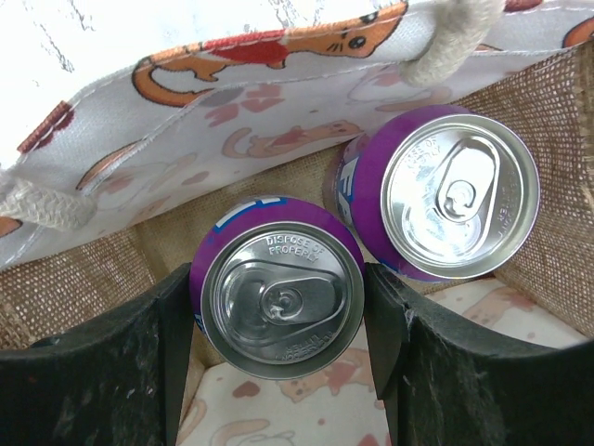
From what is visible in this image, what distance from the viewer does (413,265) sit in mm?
120

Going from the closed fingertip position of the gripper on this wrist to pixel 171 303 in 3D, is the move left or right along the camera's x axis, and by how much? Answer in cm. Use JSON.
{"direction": "left", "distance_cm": 3.1}

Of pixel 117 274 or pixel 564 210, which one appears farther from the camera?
pixel 117 274

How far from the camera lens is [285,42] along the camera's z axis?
0.080 metres

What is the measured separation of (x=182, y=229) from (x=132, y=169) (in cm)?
11.8

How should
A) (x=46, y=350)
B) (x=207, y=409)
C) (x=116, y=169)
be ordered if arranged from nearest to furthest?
(x=46, y=350)
(x=116, y=169)
(x=207, y=409)

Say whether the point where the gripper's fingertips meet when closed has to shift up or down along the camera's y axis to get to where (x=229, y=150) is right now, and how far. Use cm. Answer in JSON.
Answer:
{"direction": "up", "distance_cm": 5.1}

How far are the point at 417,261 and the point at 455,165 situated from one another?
0.033 metres

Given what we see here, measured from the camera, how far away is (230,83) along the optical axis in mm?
99

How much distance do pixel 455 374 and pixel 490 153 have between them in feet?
0.265

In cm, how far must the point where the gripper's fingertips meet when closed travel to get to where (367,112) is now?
7.7

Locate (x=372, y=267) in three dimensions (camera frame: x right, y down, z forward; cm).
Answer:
(2.7, 1.5, 13.3)

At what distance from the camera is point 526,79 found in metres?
0.123

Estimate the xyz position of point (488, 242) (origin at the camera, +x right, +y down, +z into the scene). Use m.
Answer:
(0.064, 0.006, 0.122)

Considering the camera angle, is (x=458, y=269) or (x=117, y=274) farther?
(x=117, y=274)

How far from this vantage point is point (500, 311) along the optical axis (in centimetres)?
19.3

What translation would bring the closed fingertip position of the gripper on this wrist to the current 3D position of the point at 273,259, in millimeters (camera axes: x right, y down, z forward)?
(-1, -7, -31)

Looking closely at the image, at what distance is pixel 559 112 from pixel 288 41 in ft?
0.302

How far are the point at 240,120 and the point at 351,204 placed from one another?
0.050m

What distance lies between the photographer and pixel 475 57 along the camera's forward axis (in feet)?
0.328

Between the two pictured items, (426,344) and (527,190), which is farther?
(527,190)

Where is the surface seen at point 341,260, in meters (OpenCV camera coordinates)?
(0.014, 0.012, 0.121)

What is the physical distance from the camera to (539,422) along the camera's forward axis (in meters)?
0.047

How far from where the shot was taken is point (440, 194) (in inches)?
4.61

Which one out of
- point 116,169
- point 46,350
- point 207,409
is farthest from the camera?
point 207,409

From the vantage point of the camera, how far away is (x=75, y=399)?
6.0 centimetres

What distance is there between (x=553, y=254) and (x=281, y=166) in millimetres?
149
